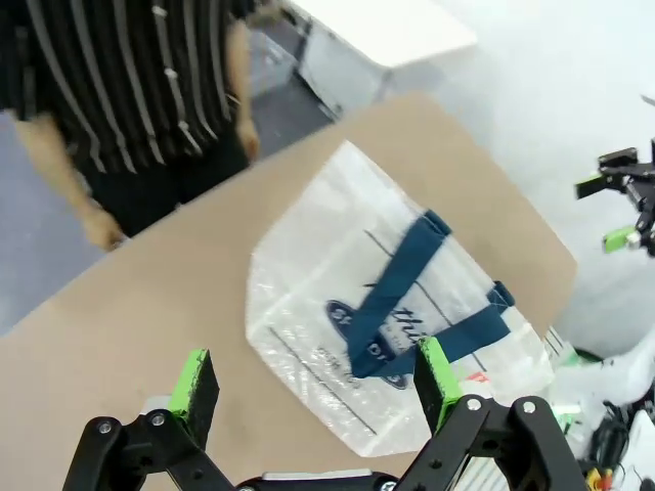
1. Tell me the distance from the viewpoint to the spot at pixel (63, 476).
336 millimetres
2. Which is closer to where the photo was taken from, the spot at pixel (536, 206) or the spot at pixel (311, 65)?
the spot at pixel (536, 206)
3. depth of the spot at pixel (230, 370)
467 millimetres
4. Say the depth of the spot at pixel (235, 279).
520 millimetres
5. Give the depth of the spot at pixel (560, 377) relative to the camera.
730 millimetres
6. What distance is the spot at pixel (461, 292) from the camera at?
372 millimetres
